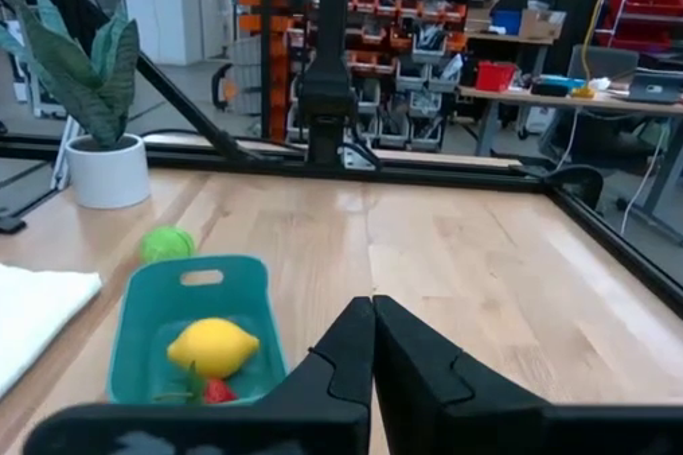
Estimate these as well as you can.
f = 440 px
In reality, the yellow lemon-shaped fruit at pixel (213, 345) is 4.8 cm wide.
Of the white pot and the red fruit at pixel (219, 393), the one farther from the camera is the white pot.
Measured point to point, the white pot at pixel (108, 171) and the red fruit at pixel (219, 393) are 38.2 cm apart.
